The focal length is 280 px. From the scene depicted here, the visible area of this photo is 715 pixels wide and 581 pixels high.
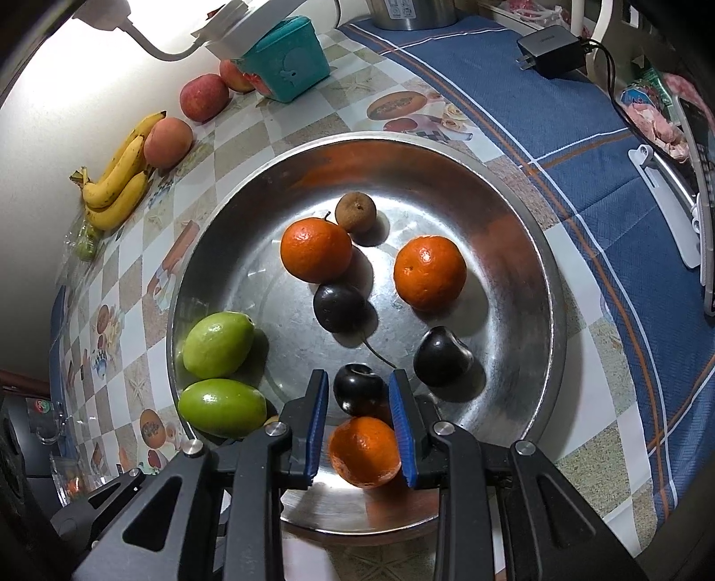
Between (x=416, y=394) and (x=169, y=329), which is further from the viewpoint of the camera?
(x=169, y=329)

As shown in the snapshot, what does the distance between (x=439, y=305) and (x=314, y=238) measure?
69 millimetres

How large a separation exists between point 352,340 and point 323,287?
34 mm

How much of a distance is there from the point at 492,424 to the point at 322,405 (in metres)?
0.08

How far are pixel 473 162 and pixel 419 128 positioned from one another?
78 mm

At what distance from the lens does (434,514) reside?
0.306 feet

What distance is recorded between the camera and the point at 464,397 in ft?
0.42

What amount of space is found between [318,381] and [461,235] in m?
0.11

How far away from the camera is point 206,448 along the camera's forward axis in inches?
2.60

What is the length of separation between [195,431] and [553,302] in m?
0.21

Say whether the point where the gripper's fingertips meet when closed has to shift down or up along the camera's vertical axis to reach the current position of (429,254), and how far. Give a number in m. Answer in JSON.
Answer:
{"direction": "up", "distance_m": 0.060}

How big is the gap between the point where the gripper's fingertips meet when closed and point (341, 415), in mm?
31

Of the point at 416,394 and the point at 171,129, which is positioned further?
the point at 171,129

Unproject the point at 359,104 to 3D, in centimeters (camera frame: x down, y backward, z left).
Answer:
(-17.9, -19.3, -0.3)

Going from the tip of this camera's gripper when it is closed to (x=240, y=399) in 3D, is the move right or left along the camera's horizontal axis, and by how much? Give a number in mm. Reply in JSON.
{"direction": "left", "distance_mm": 66}

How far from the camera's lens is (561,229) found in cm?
12.7

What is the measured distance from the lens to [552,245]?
4.99 inches

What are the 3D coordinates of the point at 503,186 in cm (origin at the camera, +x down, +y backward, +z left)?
(-6.0, -11.2, -7.3)

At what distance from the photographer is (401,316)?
147mm

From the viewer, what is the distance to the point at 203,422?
5.12 inches

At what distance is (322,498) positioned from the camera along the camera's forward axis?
0.12m

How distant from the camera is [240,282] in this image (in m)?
0.18

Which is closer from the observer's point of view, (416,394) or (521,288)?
(521,288)

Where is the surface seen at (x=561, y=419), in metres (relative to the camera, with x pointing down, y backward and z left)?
(0.060, -0.108, -0.110)

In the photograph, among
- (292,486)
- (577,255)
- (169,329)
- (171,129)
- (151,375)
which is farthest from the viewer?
(171,129)

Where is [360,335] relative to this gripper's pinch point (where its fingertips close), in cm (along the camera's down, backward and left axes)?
(-2.1, -2.3, -0.1)

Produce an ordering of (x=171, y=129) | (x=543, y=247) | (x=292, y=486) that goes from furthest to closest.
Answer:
(x=171, y=129) > (x=543, y=247) > (x=292, y=486)
